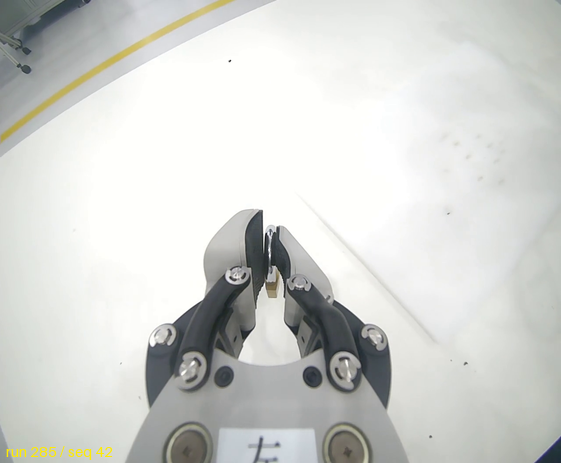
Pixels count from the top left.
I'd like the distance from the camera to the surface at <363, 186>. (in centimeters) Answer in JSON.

{"estimate_cm": 20.3}

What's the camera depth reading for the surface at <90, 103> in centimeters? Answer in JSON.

{"estimate_cm": 25.4}

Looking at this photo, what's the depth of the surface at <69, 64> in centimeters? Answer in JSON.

{"estimate_cm": 144.7}

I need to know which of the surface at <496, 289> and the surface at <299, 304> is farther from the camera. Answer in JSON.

{"estimate": "surface at <496, 289>"}

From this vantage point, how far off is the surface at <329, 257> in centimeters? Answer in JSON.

{"estimate_cm": 19.2}

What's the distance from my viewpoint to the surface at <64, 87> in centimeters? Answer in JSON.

{"estimate_cm": 138.2}

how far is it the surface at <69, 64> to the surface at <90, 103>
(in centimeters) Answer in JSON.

{"estimate_cm": 213.1}

